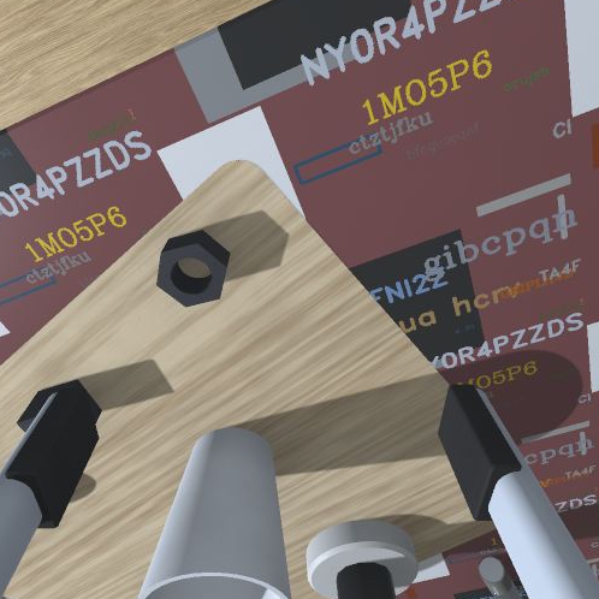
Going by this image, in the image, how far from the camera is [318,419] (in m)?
0.29

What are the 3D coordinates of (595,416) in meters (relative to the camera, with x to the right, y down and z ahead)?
(0.199, 0.079, 0.299)

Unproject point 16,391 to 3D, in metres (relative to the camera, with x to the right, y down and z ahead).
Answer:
(-0.177, 0.057, 0.268)

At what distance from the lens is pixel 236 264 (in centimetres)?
22.8

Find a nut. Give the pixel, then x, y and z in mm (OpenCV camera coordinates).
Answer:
[185,283], at (-59, -9, 223)

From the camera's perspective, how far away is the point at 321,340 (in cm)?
25.7

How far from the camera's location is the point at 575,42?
0.594 ft

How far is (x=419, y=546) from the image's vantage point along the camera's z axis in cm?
37.3

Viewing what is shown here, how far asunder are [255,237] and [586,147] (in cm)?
16.3

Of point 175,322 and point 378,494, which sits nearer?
point 175,322

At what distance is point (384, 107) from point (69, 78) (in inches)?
32.66

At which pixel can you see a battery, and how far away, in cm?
(502, 587), 37.1 cm

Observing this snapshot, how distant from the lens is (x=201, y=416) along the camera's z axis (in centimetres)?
28.5

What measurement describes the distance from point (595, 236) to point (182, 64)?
220 millimetres

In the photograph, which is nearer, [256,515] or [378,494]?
[256,515]

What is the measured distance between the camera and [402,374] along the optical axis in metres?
0.27

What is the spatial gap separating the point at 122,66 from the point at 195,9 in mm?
171

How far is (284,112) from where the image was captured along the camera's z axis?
19.0cm

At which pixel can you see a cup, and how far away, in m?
[221, 539], 0.218 m
